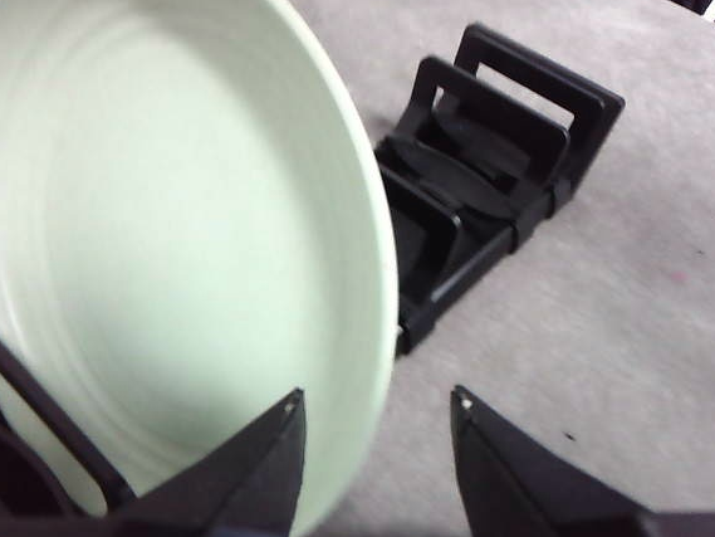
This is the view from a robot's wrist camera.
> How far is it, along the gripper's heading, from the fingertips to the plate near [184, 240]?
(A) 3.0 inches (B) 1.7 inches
A
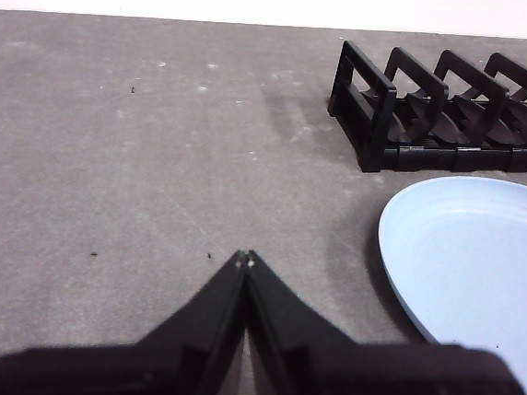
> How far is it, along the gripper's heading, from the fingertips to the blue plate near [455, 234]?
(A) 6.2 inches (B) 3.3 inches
A
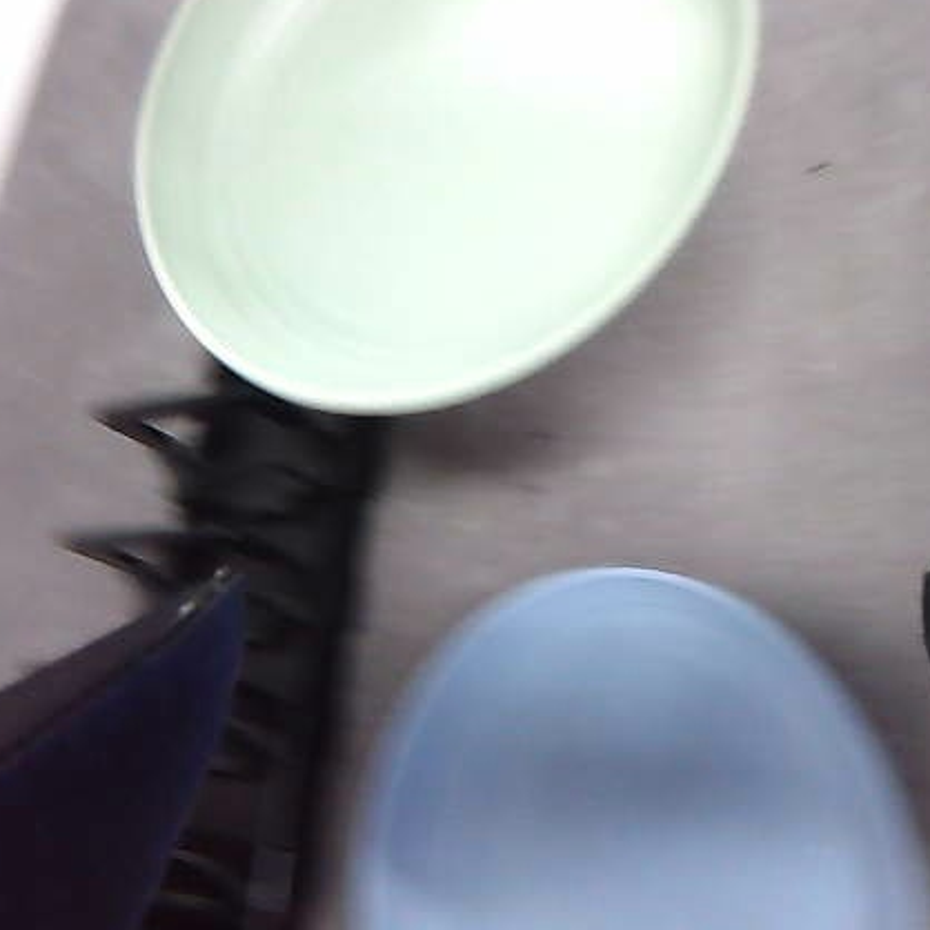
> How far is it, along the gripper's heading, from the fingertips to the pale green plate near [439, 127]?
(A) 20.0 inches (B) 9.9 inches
B
